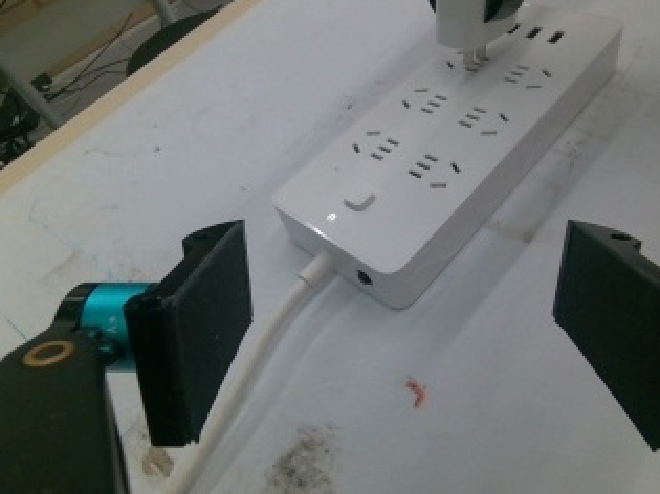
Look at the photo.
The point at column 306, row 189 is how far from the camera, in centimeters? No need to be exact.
23 cm

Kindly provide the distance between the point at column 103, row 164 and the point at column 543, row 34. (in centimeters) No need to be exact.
32 cm

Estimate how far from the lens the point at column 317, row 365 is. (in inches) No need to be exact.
8 in

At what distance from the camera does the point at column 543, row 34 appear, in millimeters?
262 mm

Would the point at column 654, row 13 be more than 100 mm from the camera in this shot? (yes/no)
yes

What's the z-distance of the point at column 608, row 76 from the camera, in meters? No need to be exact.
0.26 m

